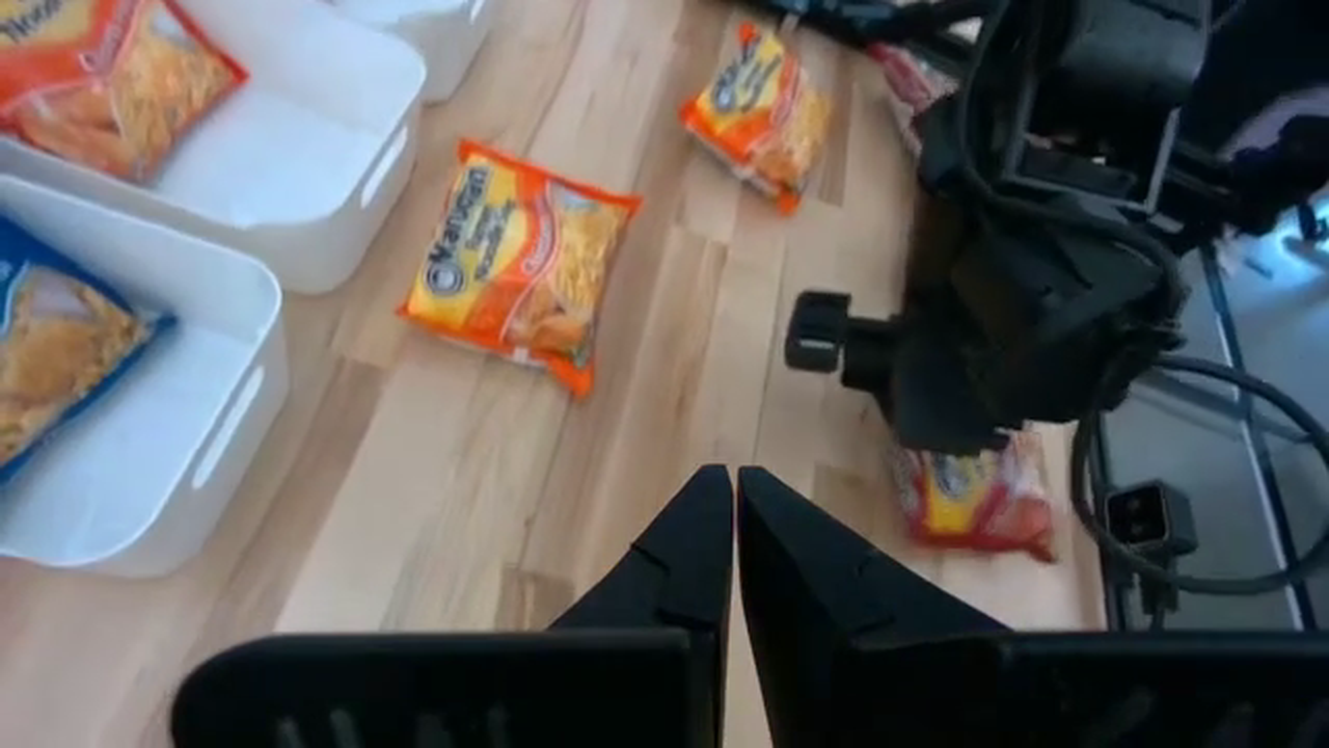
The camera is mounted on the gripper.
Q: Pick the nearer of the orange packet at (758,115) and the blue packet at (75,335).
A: the blue packet
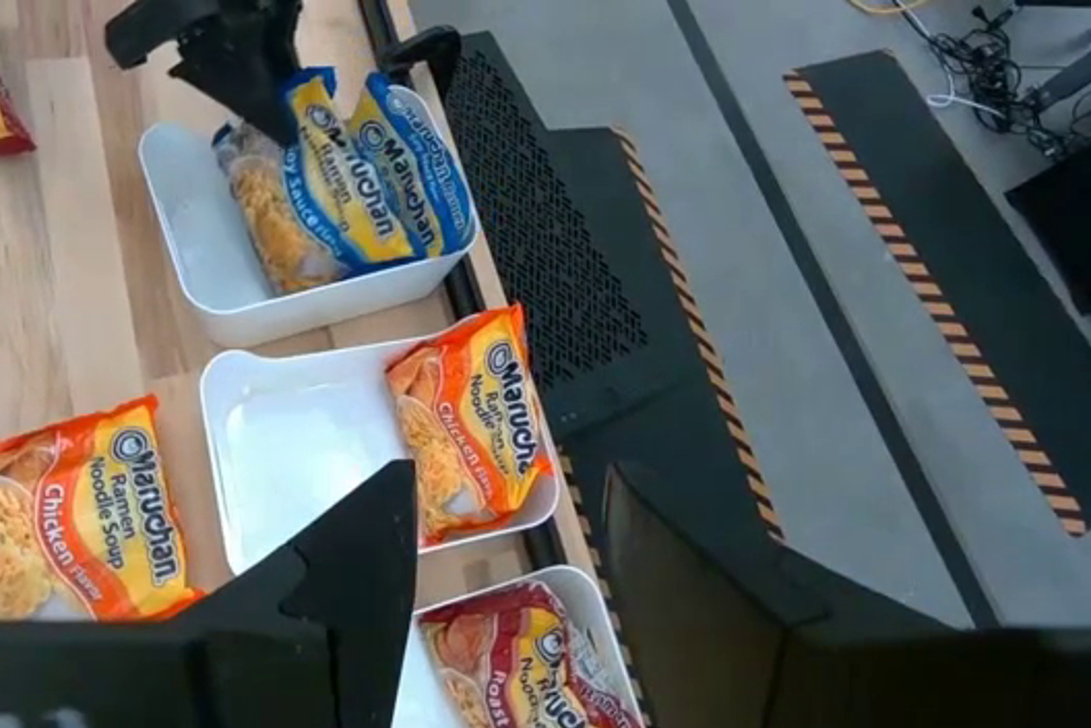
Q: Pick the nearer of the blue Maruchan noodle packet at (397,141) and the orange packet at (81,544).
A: the orange packet
